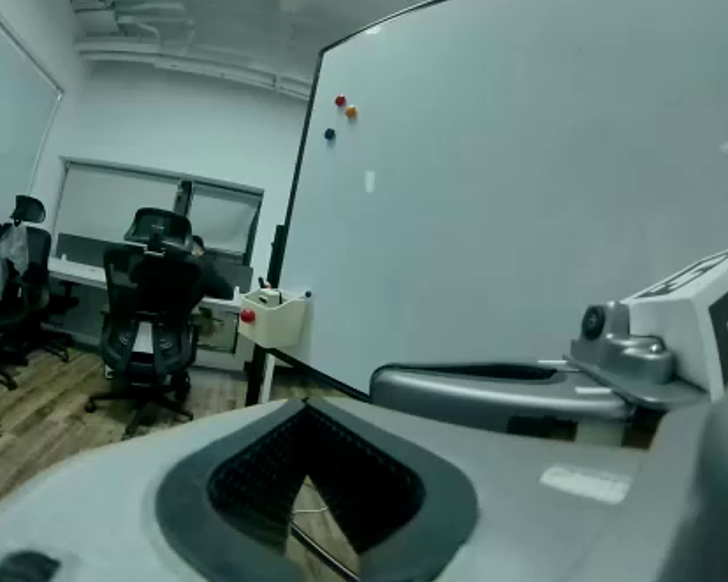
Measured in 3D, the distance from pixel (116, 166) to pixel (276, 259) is 2.54 m.
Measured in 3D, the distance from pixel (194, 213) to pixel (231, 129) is 0.94 m.
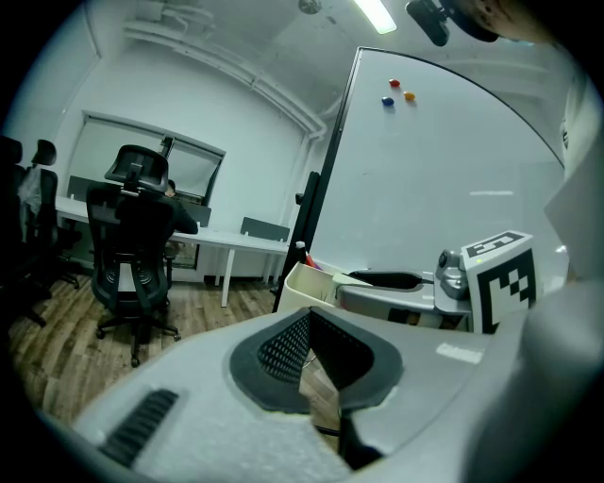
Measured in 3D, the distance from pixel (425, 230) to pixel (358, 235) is 0.13 m.
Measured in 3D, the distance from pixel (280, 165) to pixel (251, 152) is 0.52 m.
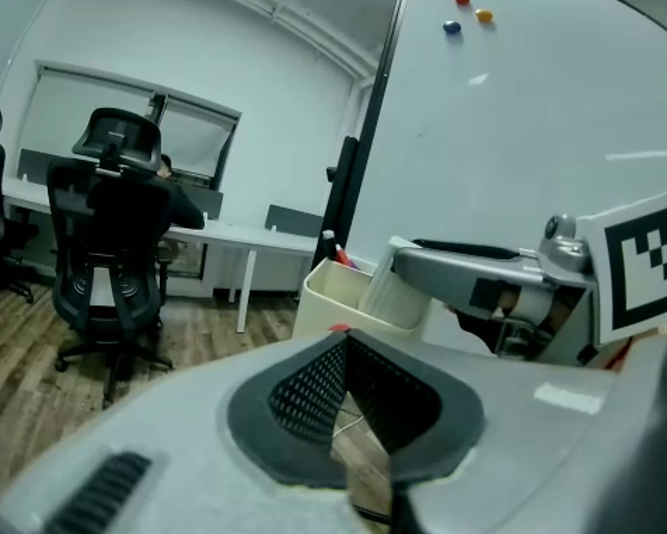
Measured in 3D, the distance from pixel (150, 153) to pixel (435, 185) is 0.94 m.
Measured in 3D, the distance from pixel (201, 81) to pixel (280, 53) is 0.87 m.
